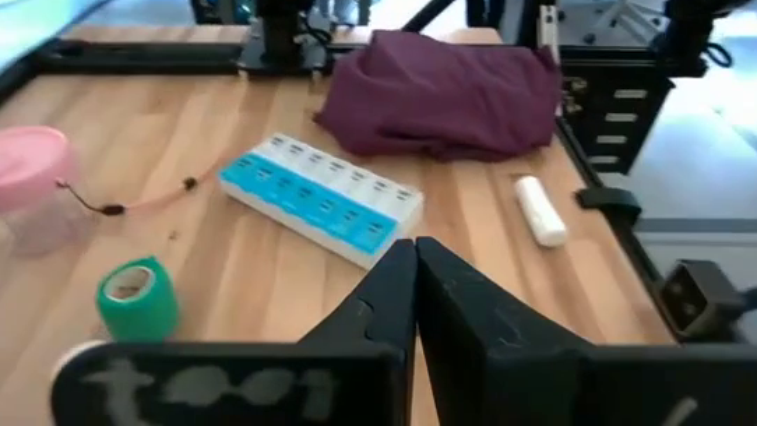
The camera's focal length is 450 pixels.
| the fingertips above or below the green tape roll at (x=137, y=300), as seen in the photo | above |
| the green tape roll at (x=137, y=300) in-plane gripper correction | left: 175 mm / down: 128 mm |
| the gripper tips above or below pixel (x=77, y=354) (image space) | above |
